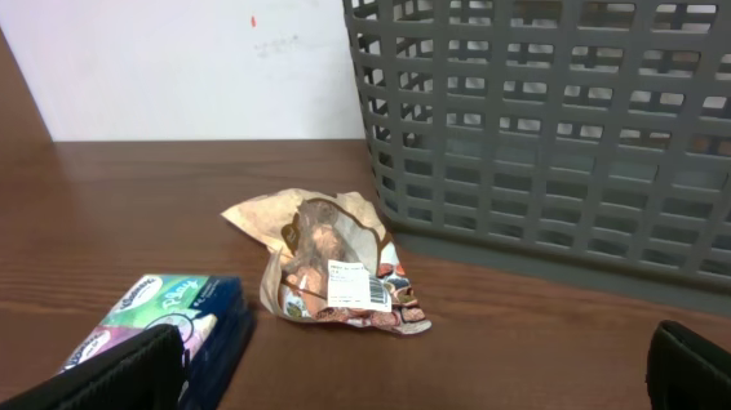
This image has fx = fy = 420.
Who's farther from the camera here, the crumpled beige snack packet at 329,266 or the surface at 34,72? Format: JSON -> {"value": "surface at 34,72"}
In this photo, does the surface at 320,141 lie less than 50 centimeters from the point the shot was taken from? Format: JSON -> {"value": false}
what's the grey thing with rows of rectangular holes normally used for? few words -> holding or carrying things
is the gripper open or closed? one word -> open
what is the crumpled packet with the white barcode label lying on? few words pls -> the brown wooden surface
